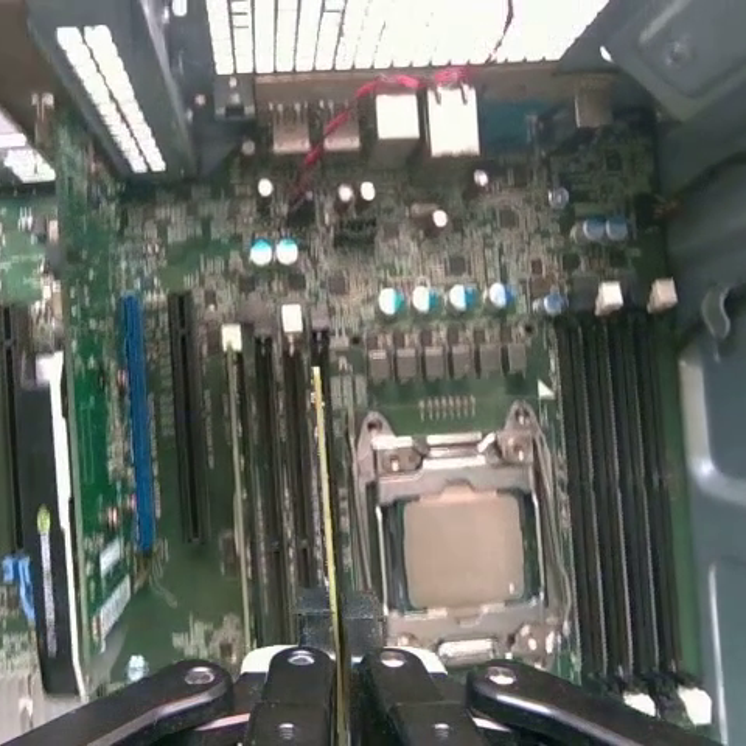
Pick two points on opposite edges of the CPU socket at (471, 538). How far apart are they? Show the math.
Real size ≈ 7.2 cm
Opposite edges: (364, 544), (555, 534)
Size in pixels = √((555 - 364)² + (544 - 534)²) = 191 px
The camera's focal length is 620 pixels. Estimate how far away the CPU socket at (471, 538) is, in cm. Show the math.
Depth = focal length · real size / size in pixels = 620 · 7.2 / 191 = 23.4 cm
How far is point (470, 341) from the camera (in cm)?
23.2
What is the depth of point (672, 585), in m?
0.230
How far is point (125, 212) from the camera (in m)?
0.228
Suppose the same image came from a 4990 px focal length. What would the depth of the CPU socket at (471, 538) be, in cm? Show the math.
Depth = focal length · real size / size in pixels = 4990 · 7.2 / 191 = 188.1 cm
